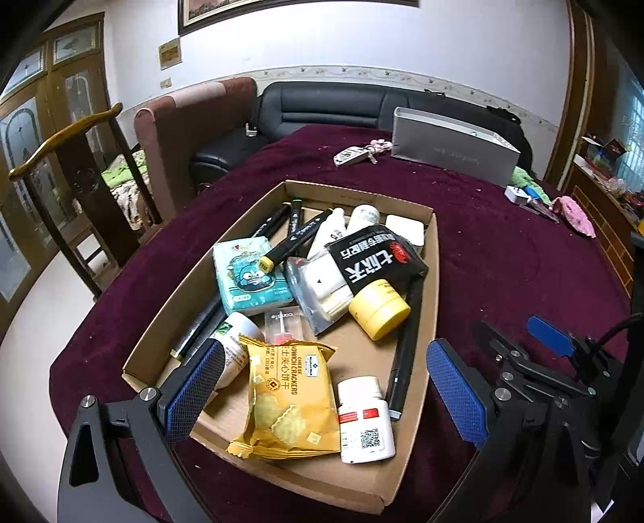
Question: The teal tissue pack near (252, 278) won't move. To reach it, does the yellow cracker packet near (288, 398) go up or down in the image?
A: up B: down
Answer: A

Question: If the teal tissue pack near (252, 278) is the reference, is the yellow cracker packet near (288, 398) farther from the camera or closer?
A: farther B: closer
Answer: B

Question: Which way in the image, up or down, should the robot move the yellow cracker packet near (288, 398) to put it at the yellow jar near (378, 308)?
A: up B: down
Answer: A

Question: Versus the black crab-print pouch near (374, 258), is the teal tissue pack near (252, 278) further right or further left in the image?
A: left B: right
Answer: A

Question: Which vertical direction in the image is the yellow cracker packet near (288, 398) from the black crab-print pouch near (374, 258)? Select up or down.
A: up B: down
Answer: B

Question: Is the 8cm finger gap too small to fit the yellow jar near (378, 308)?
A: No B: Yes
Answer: A

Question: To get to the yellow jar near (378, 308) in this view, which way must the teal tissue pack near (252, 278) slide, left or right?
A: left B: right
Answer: B

